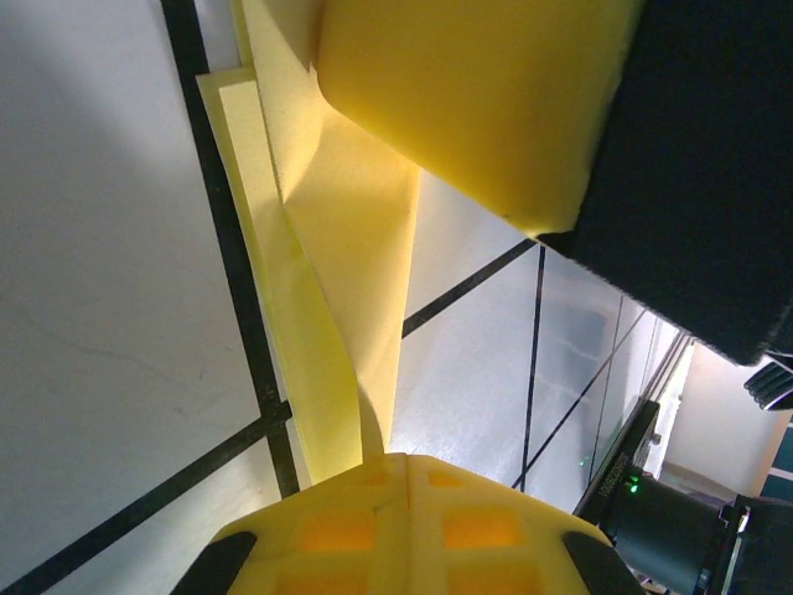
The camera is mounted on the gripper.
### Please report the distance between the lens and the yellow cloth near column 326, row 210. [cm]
About 7.5 cm

